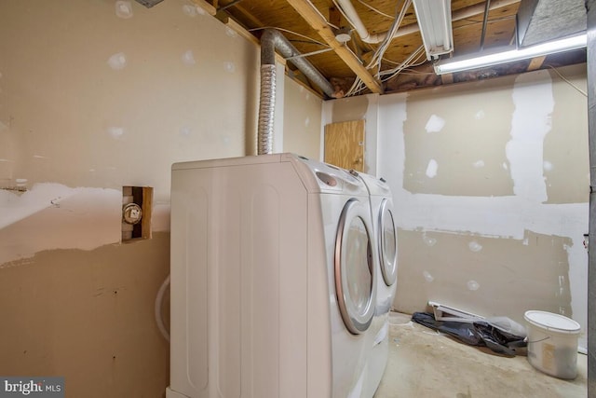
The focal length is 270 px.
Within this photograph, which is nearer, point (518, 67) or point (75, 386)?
point (75, 386)

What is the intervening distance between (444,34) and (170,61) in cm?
178

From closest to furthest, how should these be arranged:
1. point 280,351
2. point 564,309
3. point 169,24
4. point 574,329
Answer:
point 280,351
point 169,24
point 574,329
point 564,309

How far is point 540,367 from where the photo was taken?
2143 millimetres

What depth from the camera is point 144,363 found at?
5.01 feet

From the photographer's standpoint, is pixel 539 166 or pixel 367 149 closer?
pixel 539 166

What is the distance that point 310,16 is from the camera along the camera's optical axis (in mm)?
1752

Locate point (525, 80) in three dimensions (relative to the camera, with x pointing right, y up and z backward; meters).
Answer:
(2.20, 1.14, -2.65)

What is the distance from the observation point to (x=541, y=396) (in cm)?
188

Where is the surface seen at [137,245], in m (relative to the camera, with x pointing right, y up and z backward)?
(-0.88, -0.25, -1.50)

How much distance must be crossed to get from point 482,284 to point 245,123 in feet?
9.20

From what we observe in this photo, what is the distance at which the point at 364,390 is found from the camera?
1.48 meters

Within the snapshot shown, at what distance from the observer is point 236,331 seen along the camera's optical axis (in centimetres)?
125

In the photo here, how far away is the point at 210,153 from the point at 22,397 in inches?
58.2

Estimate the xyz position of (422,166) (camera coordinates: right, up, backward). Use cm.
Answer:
(140, 37, -310)

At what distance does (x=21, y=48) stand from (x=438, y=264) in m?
3.50

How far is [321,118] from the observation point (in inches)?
142

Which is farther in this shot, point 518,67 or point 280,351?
point 518,67

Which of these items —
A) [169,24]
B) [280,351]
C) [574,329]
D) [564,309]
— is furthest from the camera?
[564,309]

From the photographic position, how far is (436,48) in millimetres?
2029

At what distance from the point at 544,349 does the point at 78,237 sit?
10.5ft

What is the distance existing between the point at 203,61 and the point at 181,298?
151 cm

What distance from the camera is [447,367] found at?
2168 mm
